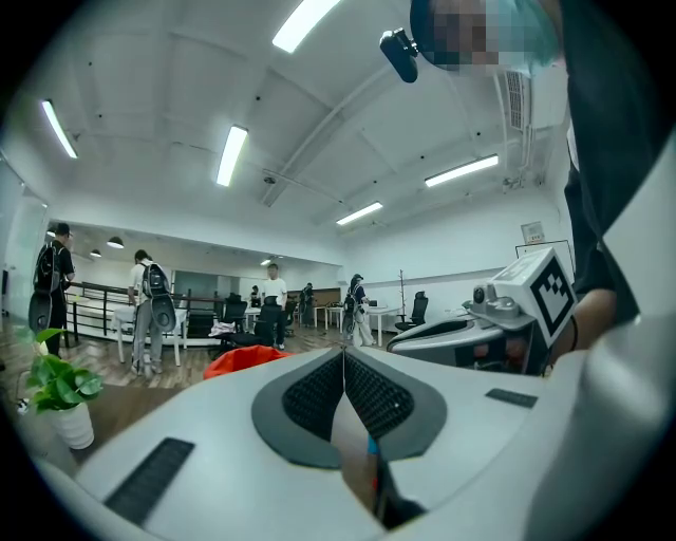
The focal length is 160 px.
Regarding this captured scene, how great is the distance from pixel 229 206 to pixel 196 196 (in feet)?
2.548

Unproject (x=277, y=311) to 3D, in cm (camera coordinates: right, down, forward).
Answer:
(-101.9, 72.3, 246.8)

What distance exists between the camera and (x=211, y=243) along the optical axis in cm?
277.8

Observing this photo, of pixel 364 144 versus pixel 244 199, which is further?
pixel 244 199

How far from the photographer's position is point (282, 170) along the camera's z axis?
2.643 m

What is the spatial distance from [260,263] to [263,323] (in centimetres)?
343.2

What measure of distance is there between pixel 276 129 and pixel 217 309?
21.023 ft

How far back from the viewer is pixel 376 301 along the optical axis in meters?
4.120

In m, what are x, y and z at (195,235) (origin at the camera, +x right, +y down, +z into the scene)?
(-2.913, -0.652, 2.563)

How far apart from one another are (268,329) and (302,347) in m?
1.223

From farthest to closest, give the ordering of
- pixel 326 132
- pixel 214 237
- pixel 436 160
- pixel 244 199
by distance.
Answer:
pixel 244 199 → pixel 214 237 → pixel 436 160 → pixel 326 132

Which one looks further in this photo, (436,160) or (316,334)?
(316,334)

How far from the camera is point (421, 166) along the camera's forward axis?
8.148 feet

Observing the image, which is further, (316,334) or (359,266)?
(359,266)

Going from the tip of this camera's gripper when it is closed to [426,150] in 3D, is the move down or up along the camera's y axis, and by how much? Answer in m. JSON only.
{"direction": "up", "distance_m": 2.051}

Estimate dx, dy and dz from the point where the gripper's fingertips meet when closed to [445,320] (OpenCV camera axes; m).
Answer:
(0.122, 0.013, 0.060)

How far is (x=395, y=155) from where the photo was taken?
7.872 feet

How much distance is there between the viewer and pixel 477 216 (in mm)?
2704

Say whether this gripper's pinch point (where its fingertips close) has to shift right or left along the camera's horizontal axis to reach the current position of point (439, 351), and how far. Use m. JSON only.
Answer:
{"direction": "right", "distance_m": 0.081}

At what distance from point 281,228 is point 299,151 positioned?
2048 mm

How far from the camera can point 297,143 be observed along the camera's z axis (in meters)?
2.232

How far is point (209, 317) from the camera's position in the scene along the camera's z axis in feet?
13.445

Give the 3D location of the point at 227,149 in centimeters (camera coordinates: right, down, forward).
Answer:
(-137.5, -145.1, 145.4)

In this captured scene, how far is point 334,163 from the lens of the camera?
2653mm

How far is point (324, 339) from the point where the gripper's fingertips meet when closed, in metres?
4.005

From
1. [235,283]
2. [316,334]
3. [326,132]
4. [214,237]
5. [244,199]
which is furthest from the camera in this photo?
[235,283]

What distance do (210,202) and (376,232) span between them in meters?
4.281
